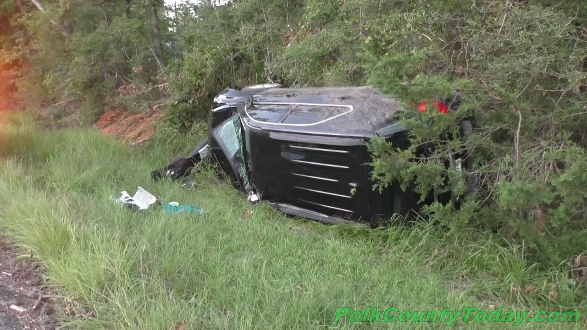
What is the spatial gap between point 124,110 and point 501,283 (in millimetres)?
11707

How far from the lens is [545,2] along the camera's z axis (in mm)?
3654

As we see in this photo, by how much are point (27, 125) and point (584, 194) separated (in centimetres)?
1080

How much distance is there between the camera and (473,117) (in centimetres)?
363

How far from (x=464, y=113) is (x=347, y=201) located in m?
1.27

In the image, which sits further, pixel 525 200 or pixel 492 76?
pixel 492 76

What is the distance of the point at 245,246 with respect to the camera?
12.2 feet

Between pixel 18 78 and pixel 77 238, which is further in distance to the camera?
pixel 18 78

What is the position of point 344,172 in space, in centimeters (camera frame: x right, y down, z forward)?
(45, 7, 394)

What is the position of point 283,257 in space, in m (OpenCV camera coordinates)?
(-0.08, 0.72, 3.50)

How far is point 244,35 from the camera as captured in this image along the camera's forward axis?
29.7ft

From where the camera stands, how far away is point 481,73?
12.3 feet

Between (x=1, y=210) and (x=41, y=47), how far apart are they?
33.3 feet

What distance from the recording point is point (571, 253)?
3.06 m

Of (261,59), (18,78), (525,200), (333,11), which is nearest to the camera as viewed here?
(525,200)

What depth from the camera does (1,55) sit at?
13367mm

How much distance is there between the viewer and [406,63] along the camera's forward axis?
3418 mm

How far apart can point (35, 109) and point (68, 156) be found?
9938mm

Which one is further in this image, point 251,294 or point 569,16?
point 569,16

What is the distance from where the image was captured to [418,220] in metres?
3.92

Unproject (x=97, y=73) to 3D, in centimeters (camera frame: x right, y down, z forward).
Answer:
(-556, -262, 1270)

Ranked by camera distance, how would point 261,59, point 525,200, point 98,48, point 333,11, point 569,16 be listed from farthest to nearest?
point 98,48 > point 261,59 > point 333,11 > point 569,16 > point 525,200

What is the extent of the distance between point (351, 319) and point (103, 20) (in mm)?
13249
